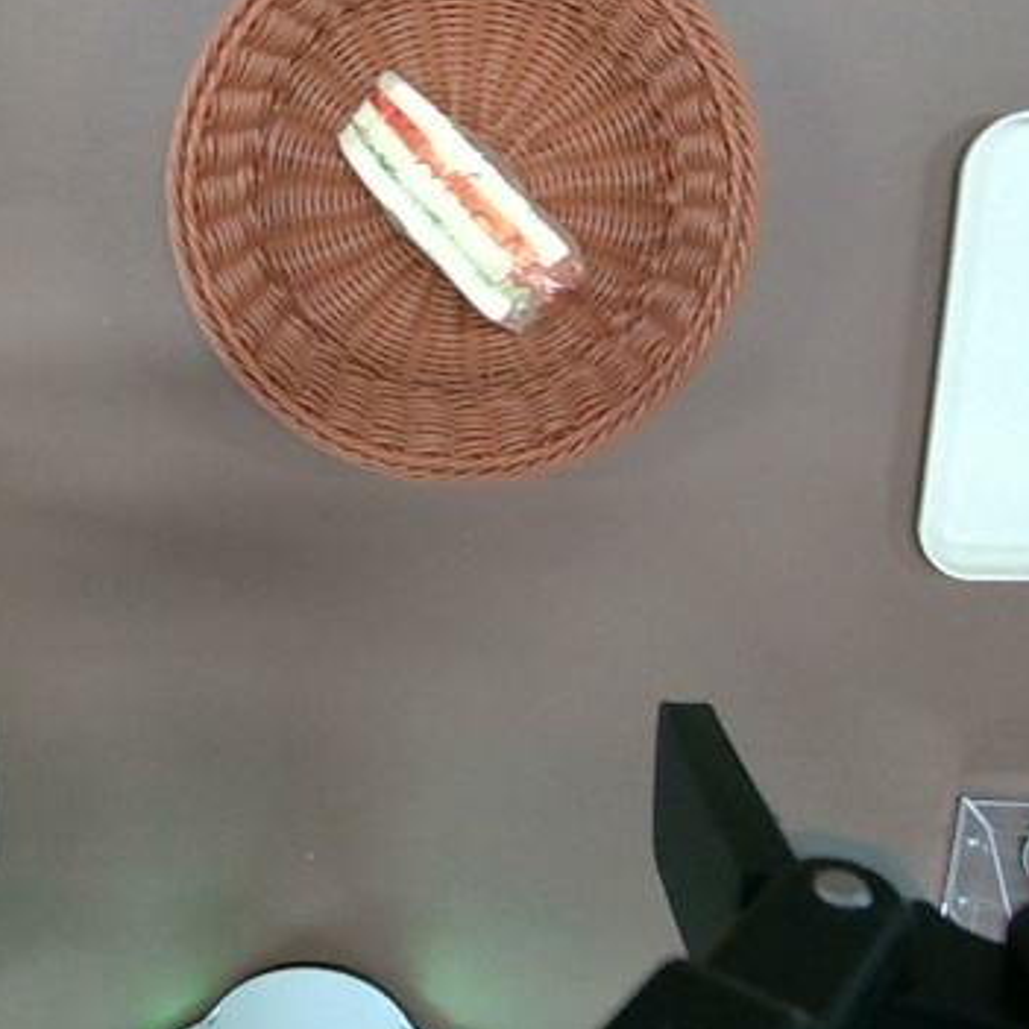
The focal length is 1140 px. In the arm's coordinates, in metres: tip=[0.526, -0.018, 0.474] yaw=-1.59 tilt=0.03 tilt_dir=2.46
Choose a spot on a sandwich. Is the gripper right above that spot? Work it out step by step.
Sandwich: pixel (464, 203)
Where the gripper would land: (405, 288)
Gap right in the picture ≈ 0.030 m
Gap up in the picture ≈ 0.050 m
Picture right, in the arm's axes = (cos(yaw), sin(yaw)) = (cos(-1.59), sin(-1.59)) = (-0.019, -1.000)
Picture up, in the arm's axes = (-sin(yaw), cos(yaw)) = (1.000, -0.019)
Move = gap right · picture right + gap up · picture up = 0.030 · (-0.019, -1.000) + 0.050 · (1.000, -0.019) = (0.049, -0.031) m
Goal = tip + move = (0.526, -0.018) + (0.049, -0.031) = (0.575, -0.049) m
Distance to move = √(0.049² + (-0.031)²) = 0.058 m
Lined up (within 0.02 m)? 0.058 ≥ 0.02, so no
